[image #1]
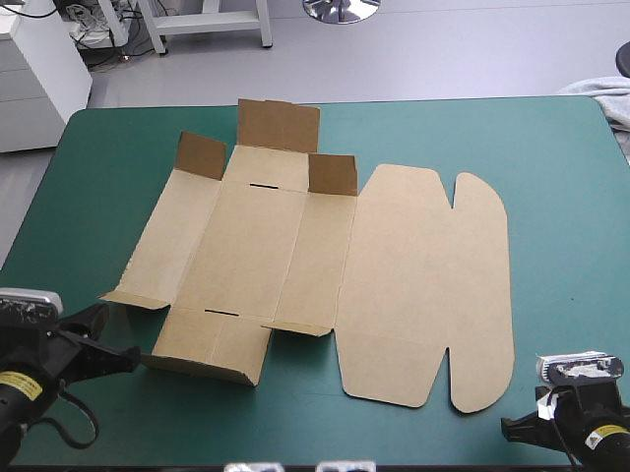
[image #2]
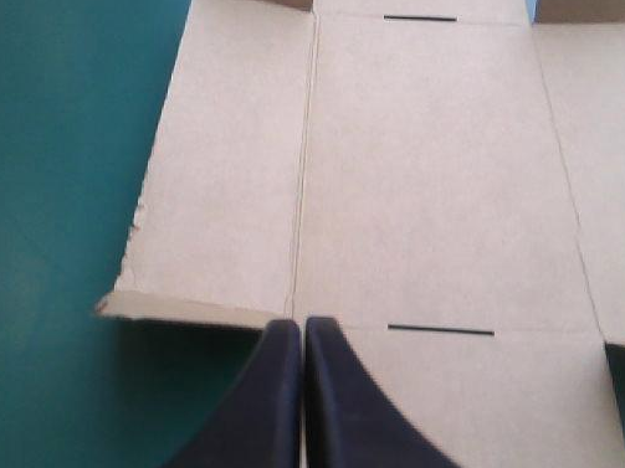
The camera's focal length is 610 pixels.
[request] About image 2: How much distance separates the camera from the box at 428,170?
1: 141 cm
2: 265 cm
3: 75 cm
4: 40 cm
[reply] 4
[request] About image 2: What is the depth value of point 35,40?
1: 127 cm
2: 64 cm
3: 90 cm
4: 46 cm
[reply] 4
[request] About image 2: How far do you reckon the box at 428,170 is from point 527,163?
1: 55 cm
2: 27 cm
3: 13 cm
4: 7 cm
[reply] 4
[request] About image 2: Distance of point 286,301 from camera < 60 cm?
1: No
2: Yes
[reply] 2
